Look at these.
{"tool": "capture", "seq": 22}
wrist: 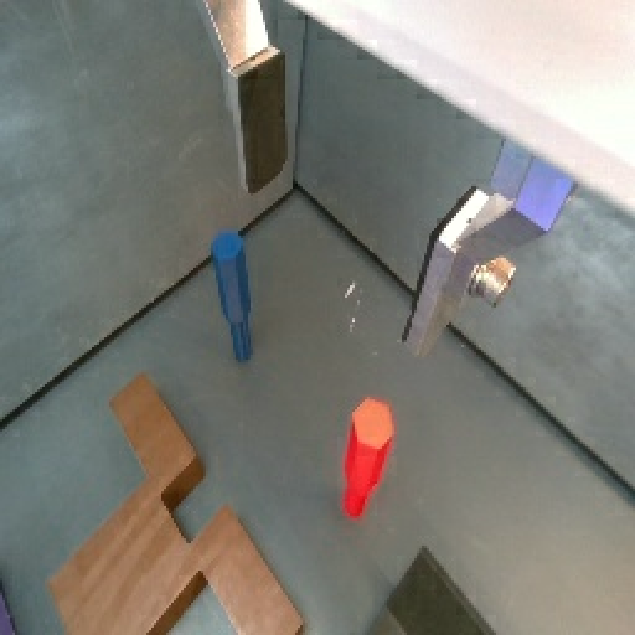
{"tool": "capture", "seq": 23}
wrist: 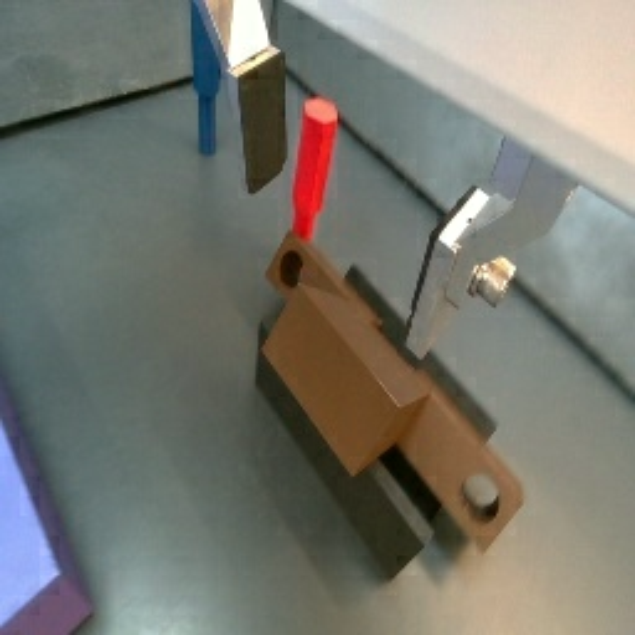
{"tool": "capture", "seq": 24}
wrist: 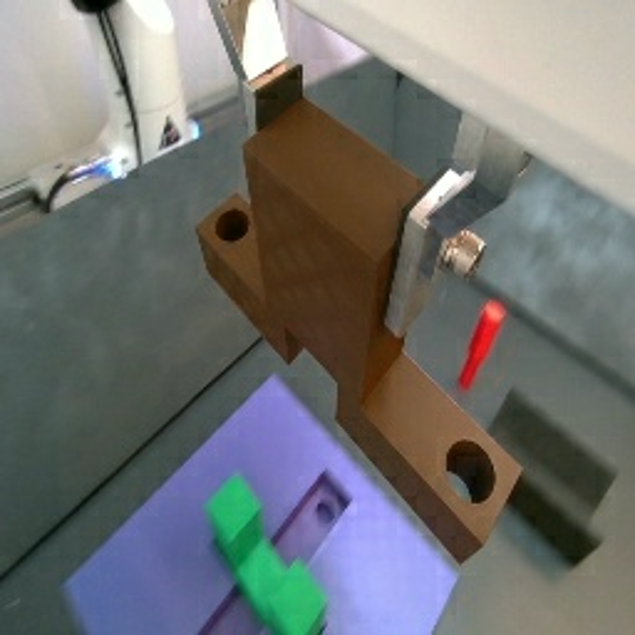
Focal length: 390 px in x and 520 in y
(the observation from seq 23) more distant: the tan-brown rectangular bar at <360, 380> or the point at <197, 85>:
The point at <197, 85>.
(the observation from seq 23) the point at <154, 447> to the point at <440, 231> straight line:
186 mm.
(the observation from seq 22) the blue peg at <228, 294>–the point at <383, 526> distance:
167 mm.
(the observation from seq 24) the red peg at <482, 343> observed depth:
452 mm.
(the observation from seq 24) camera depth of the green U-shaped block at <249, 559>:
318 mm.
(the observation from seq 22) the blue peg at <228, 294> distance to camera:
281 mm.
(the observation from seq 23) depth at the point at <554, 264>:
333 mm.
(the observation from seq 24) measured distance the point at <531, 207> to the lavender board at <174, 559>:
587 mm.
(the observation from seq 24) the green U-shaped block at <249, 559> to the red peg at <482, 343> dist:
312 mm.
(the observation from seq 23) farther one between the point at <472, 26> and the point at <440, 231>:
The point at <440, 231>.
